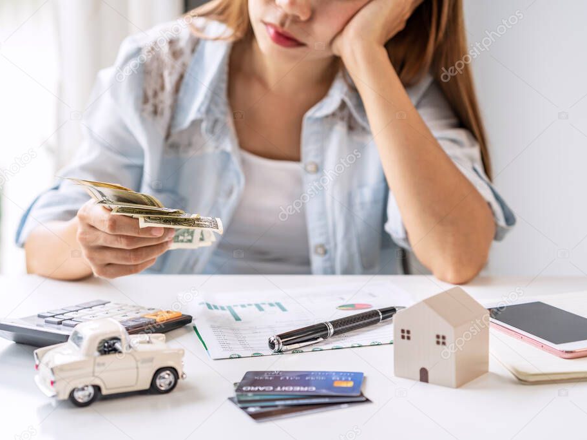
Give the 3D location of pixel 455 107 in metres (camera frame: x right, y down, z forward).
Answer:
(0.38, -0.26, 1.41)

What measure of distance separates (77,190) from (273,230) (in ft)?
1.46

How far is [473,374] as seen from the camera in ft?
1.99

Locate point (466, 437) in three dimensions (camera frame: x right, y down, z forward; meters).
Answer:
(0.14, 0.18, 0.49)

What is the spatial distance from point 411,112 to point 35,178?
5.11 feet

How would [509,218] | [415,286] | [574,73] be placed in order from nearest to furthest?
[415,286] < [509,218] < [574,73]

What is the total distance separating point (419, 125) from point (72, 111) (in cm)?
146

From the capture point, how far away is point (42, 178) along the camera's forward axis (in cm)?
220

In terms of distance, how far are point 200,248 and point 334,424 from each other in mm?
882

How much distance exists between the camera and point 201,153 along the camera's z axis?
4.48ft

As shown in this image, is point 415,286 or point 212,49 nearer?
point 415,286

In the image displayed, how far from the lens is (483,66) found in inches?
80.3

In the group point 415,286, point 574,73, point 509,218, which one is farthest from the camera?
point 574,73

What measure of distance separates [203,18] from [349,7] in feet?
1.30

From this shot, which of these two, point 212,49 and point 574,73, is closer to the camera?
point 212,49

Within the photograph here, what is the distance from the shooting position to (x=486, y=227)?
1151 millimetres

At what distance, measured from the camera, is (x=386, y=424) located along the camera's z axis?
51cm

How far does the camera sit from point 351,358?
67 cm

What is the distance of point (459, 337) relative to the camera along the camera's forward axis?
0.57 m

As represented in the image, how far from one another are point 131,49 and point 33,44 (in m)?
0.99

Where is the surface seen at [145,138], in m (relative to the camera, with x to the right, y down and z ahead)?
(-0.32, -0.18, 1.29)

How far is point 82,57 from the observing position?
215 centimetres

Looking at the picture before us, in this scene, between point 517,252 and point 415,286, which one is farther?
point 517,252
